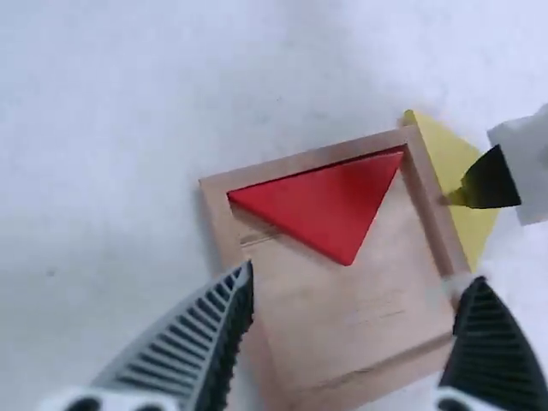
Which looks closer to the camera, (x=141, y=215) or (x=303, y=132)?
(x=141, y=215)

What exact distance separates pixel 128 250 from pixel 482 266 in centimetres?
17.2

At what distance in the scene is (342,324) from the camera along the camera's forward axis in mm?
176

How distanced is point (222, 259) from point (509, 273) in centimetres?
14.9

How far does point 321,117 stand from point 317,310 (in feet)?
0.302

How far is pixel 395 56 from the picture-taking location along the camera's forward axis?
8.14 inches

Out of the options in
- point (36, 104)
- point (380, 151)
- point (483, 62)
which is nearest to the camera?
point (36, 104)

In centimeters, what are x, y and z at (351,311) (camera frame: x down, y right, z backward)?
(5.0, 3.9, -17.8)

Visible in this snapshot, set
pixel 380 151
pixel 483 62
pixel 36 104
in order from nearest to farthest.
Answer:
pixel 36 104 < pixel 380 151 < pixel 483 62

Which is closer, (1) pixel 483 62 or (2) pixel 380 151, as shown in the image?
(2) pixel 380 151

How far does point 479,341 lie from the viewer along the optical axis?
9.6 centimetres

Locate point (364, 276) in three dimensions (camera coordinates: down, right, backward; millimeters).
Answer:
(35, 46, -181)

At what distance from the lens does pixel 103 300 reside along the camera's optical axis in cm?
16.1

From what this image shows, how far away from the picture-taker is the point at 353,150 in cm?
18.8

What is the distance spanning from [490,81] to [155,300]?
20.8 cm

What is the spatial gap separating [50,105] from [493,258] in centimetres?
22.4

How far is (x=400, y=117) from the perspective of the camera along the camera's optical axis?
0.662 ft

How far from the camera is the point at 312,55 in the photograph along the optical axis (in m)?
0.197

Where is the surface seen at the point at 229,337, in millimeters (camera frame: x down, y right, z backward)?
(36, -9, -103)

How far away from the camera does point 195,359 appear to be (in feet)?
0.301

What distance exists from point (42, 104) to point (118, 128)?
33 millimetres

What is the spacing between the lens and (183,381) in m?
0.085

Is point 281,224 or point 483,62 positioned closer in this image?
point 281,224
